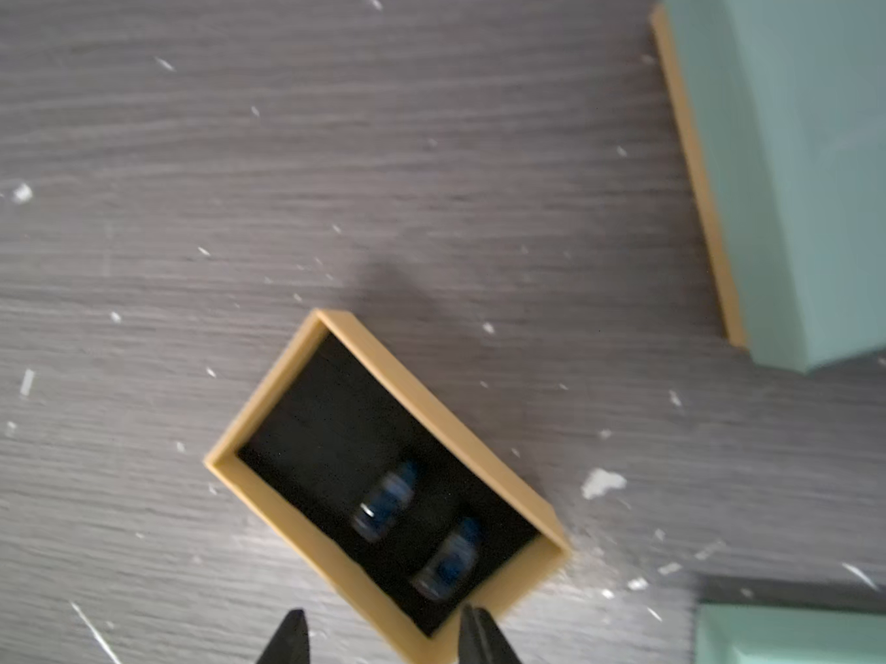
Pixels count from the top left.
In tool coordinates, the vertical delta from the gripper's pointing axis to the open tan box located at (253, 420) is 0.9 inches up.
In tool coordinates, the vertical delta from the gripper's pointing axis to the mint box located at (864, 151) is 3.4 inches up.
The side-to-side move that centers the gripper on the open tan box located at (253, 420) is 1.6 inches to the left.
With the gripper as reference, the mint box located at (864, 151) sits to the right.
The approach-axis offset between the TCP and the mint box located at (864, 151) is 0.8 inches.
